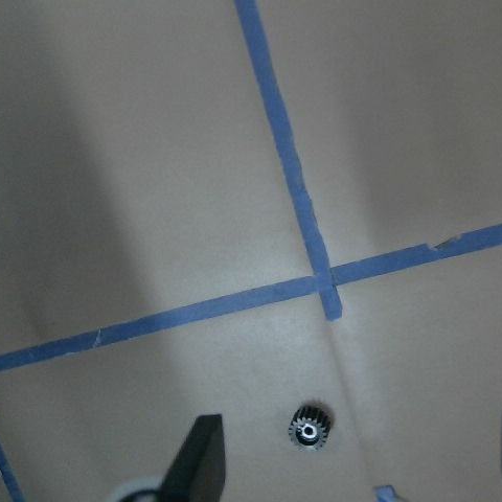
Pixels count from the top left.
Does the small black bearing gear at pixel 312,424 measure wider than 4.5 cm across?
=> nope
